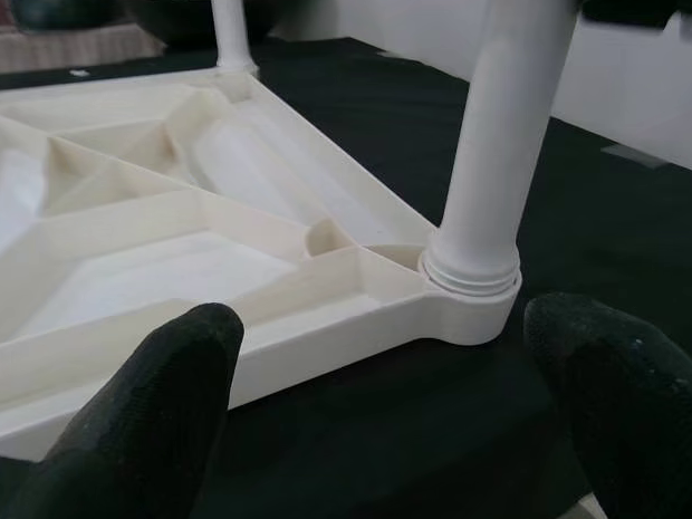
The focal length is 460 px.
| the socket @ (472,297) depth estimate | 22.1cm |
| viewer distance to the spot at pixel (426,367) | 23.0cm |
| estimated depth of the spot at pixel (123,45) | 83.1cm |
| farther object (the spot at pixel (325,368) | the spot at pixel (303,498)) | The spot at pixel (325,368) |
| the spot at pixel (516,451) depth value | 20.1cm |
| the spot at pixel (434,473) vs the spot at pixel (109,157) nearer | The spot at pixel (434,473) |
